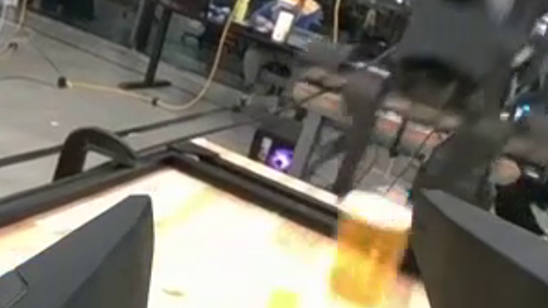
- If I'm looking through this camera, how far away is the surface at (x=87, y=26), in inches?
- 171.8 inches
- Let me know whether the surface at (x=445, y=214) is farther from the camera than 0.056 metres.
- yes
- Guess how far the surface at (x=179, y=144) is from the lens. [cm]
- 88.1 centimetres
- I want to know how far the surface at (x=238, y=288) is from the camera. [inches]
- 22.7 inches
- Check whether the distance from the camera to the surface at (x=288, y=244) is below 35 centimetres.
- no
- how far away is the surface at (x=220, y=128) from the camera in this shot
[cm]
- 356.3 centimetres
